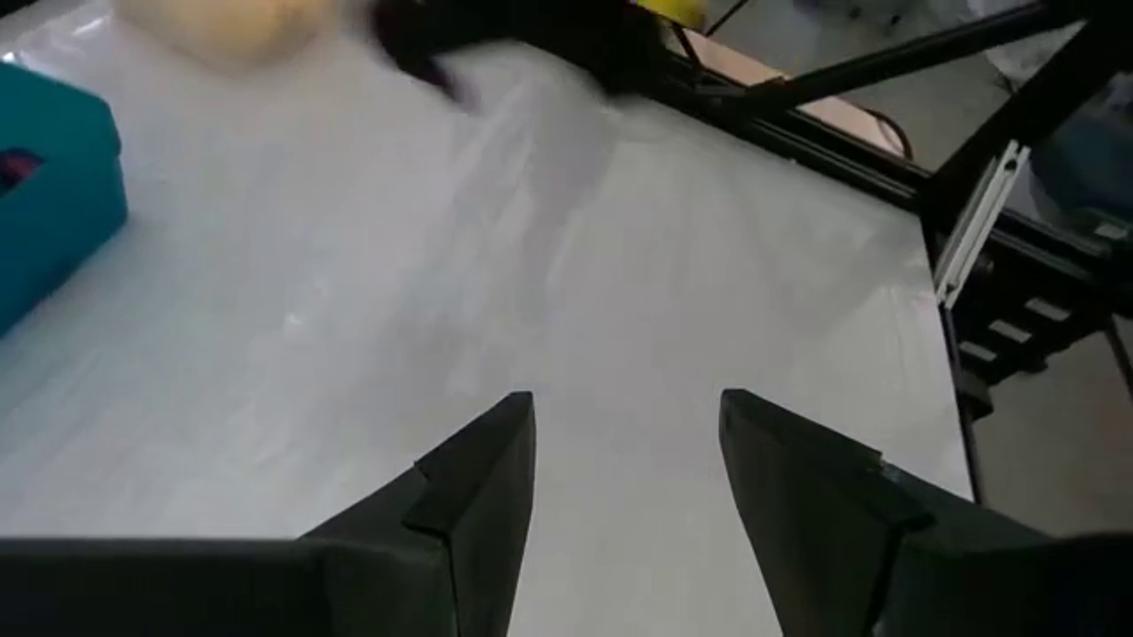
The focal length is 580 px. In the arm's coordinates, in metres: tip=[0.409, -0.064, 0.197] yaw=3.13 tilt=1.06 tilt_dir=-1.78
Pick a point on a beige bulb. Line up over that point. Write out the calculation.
Beige bulb: at (234, 32)
Where the gripper would land: (453, 626)
Error right in the picture ≈ -0.206 m
Error up in the picture ≈ 0.355 m
Picture right, in the arm's axes = (cos(yaw), sin(yaw)) = (cos(3.13), sin(3.13)) = (-1.000, 0.012)
Picture up, in the arm's axes = (-sin(yaw), cos(yaw)) = (-0.012, -1.000)
Move = error right · picture right + error up · picture up = -0.206 · (-1.000, 0.012) + 0.355 · (-0.012, -1.000) = (0.202, -0.357) m
Goal = tip + move = (0.409, -0.064) + (0.202, -0.357) = (0.611, -0.421) m
Distance to move = √(0.202² + (-0.357)²) = 0.410 m
Lined up before moving (within 0.02 m)? 0.410 ≥ 0.02, so no
